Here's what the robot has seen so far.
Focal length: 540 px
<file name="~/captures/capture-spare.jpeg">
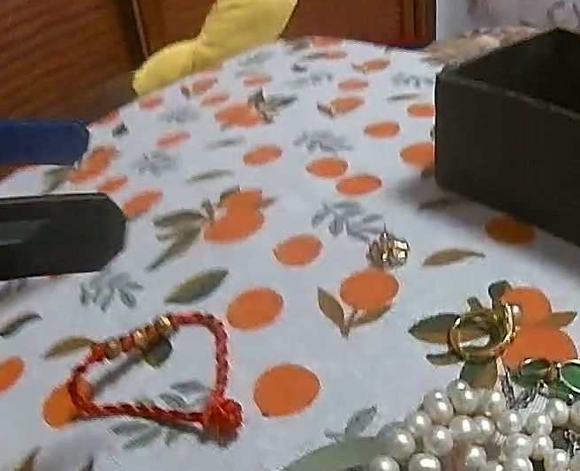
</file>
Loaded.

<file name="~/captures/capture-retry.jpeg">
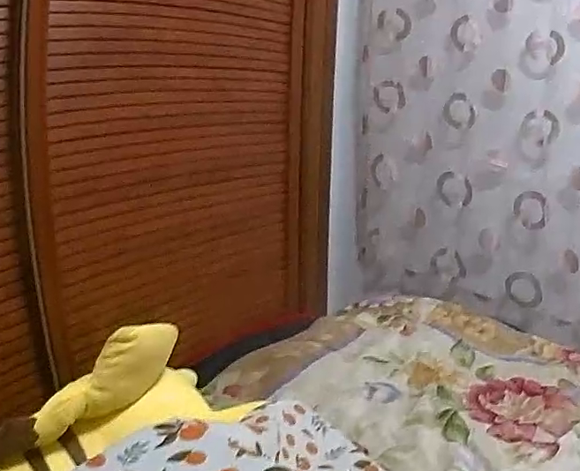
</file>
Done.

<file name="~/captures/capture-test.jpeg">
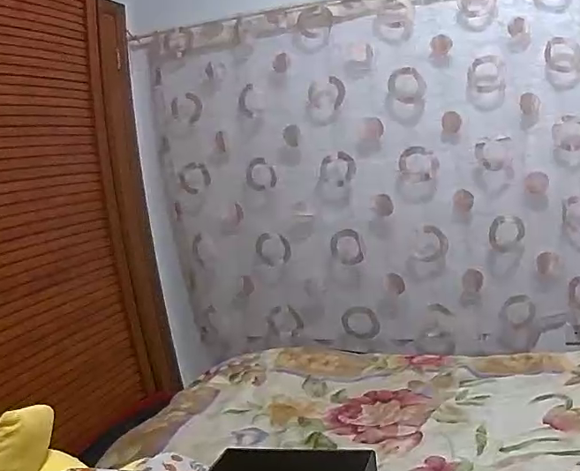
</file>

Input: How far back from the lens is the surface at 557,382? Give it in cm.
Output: 118.6 cm
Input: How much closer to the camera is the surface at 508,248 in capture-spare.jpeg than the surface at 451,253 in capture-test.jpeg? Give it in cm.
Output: 191.5 cm
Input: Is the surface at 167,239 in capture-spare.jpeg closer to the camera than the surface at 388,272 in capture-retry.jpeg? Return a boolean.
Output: true
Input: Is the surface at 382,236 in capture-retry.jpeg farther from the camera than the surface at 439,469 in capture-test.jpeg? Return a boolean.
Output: true
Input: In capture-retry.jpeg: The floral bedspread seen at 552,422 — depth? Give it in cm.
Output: 98.3 cm
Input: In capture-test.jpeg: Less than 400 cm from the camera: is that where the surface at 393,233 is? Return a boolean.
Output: true
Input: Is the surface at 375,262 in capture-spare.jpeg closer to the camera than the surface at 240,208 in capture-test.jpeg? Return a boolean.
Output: true
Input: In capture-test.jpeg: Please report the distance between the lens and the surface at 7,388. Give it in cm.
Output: 100.4 cm
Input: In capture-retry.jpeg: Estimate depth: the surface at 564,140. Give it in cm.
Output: 184.0 cm
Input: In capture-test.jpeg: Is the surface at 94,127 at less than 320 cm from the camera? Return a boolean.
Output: true
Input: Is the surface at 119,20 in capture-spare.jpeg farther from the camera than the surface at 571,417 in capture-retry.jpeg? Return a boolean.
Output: false
